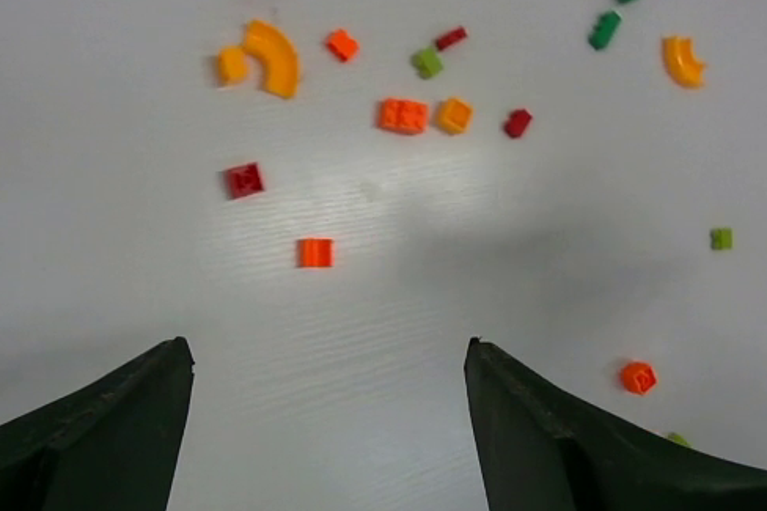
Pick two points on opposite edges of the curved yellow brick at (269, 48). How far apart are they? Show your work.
Real size ≈ 4.3 cm
Edges: (254, 20), (294, 95)
Size in pixels = √((294 − 254)² + (95 − 20)²) = 85 px
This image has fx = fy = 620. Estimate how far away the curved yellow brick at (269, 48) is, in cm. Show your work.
Depth = focal length × real size / size in pixels = 620 × 4.3 / 85 = 31.4 cm
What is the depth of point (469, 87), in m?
0.37
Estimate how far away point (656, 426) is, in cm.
43.3
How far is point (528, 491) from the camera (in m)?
0.10
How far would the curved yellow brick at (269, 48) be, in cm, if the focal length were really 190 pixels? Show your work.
Depth = focal length × real size / size in pixels = 190 × 4.3 / 85 = 9.6 cm
